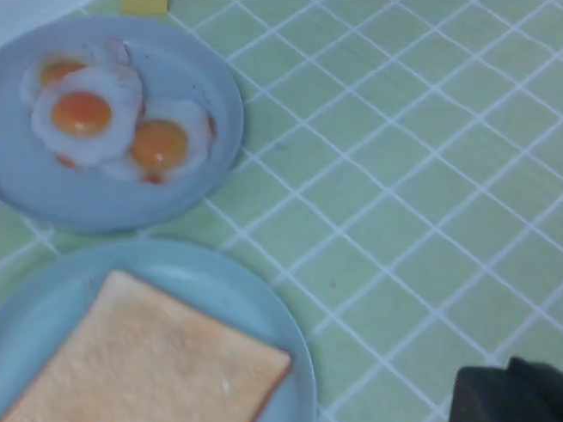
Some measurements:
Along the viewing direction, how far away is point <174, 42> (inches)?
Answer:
22.0
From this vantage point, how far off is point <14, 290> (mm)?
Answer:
424
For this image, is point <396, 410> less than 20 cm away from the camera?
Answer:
no
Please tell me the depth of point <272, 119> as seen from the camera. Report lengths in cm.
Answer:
55.0
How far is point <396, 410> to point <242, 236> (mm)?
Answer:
139
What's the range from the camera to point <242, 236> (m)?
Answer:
0.489
